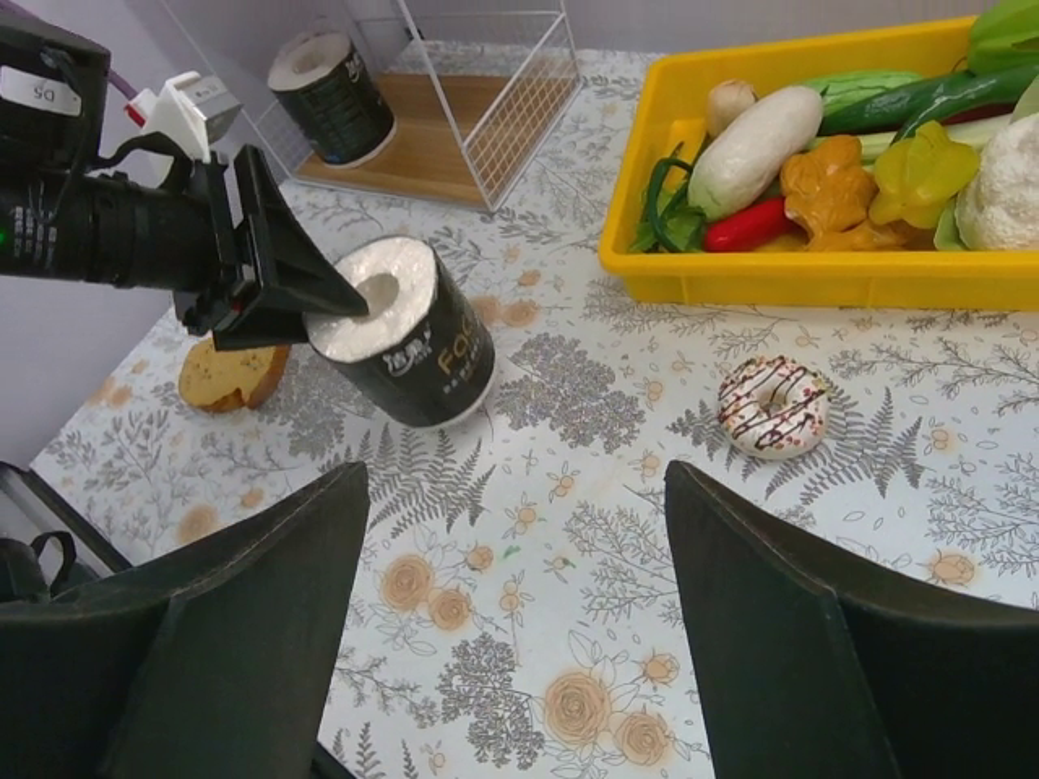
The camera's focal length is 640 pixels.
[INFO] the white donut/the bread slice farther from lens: The bread slice.
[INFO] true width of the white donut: 6 cm.
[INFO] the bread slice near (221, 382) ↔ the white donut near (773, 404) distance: 47 cm.
